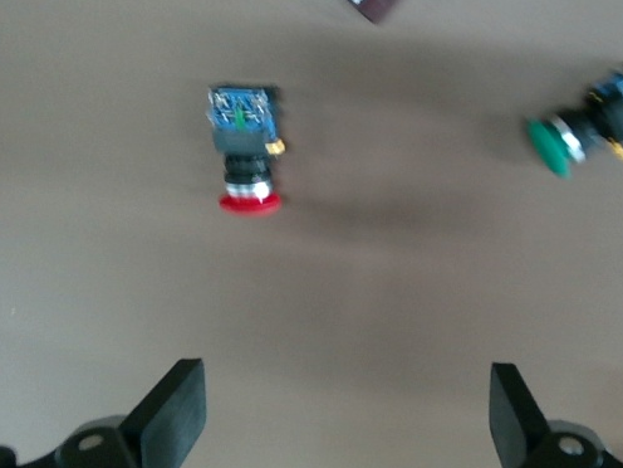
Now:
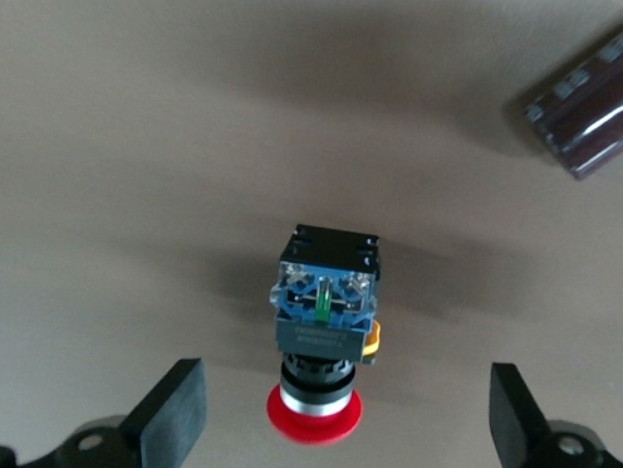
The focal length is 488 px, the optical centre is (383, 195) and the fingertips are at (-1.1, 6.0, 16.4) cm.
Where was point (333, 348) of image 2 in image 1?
[249, 146]
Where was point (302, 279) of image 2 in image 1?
[224, 103]
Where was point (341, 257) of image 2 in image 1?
[247, 89]
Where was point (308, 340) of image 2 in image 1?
[234, 143]
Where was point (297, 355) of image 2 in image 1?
[229, 155]
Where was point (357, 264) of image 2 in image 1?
[255, 88]
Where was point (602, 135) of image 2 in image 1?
out of view
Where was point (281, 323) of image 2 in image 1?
[216, 134]
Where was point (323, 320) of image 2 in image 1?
[241, 129]
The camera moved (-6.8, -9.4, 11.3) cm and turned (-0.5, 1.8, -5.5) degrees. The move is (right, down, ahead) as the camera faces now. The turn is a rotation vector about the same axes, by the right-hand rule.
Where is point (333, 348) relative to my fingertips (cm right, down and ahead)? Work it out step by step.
In image 1: (249, 146)
Lens distortion: small
Corrected for the turn = (249, 146) rotated by (0.5, -1.8, 5.5) degrees = (238, 128)
Disparity in y = 128 - 348 = -220 px
Pixels from centre = 128 - 195 = -67 px
Depth = (focal length × move down - pixels from centre × move ahead) / disparity = (488 × (-9.4) - (-67) × 11.3) / (-220) = (-4587.2 - (-757.1)) / (-220) = -3830.1 / (-220) = 17.4 cm
Right of the camera = (x - centre x) × depth / focal length = (333 - 383) × 17.4 / 488 = -1.8 cm
Down from the camera = (y - centre y) × depth / focal length = (348 - 195) × 17.4 / 488 = 5.5 cm
Offset = (right, down, depth) - fingertips = (-1.8, 5.5, 17.4) - (-1.1, 6.0, 16.4) = (-0.7, -0.5, 1.0) cm
Is that point where the fingertips would close? maybe
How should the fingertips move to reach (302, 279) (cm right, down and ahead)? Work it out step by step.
In image 1: (224, 103)
Lens distortion: small
Corrected for the turn = (224, 103) rotated by (0.5, -1.8, 5.5) degrees = (217, 82)
Disparity in y = 82 - 279 = -197 px
Pixels from centre = 82 - 195 = -113 px
Depth = (focal length × move down - pixels from centre × move ahead) / disparity = (488 × (-9.4) - (-113) × 11.3) / (-197) = (-4587.2 - (-1276.9)) / (-197) = -3310.3 / (-197) = 16.8 cm
Right of the camera = (x - centre x) × depth / focal length = (302 - 383) × 16.8 / 488 = -2.8 cm
Down from the camera = (y - centre y) × depth / focal length = (279 - 195) × 16.8 / 488 = 2.9 cm
Offset = (right, down, depth) - fingertips = (-2.8, 2.9, 16.8) - (-1.1, 6.0, 16.4) = (-1.7, -3.1, 0.4) cm
Is that point where the fingertips would close? no
